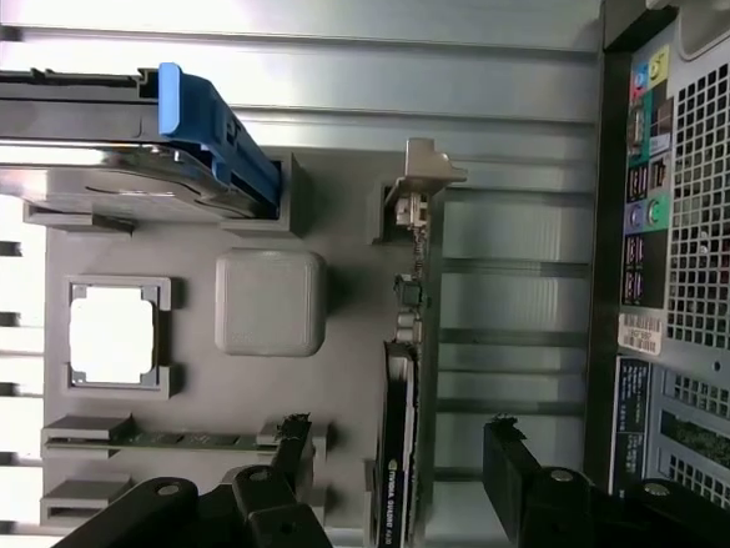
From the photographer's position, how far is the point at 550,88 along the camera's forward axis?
271mm

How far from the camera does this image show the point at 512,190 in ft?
0.894

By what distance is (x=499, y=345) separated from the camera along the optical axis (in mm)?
273

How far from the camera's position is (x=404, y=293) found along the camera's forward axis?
0.200 meters

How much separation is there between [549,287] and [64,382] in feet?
0.873

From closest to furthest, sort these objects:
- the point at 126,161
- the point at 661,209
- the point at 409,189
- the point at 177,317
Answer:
the point at 126,161 < the point at 409,189 < the point at 661,209 < the point at 177,317

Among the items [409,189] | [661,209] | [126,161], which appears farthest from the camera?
[661,209]

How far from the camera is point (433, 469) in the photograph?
272mm

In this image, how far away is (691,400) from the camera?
8.88 inches

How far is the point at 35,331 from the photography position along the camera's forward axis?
278 mm

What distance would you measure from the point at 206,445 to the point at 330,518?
0.081 m

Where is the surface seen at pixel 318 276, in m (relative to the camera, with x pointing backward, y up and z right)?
(-0.132, -0.001, -0.012)

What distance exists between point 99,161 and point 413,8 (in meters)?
0.211

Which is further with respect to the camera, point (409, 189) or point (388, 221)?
point (388, 221)

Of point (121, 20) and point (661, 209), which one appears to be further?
point (121, 20)

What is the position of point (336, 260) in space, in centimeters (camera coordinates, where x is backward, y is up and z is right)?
(-27.0, 0.7, -1.5)

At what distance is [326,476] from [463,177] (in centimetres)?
19.2

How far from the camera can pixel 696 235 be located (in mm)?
204

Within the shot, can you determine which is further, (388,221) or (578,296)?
(578,296)

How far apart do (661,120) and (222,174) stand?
202 mm

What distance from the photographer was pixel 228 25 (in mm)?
276

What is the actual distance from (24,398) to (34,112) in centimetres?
22.4

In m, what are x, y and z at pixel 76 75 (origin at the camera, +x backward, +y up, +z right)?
(-0.122, 0.049, -0.071)
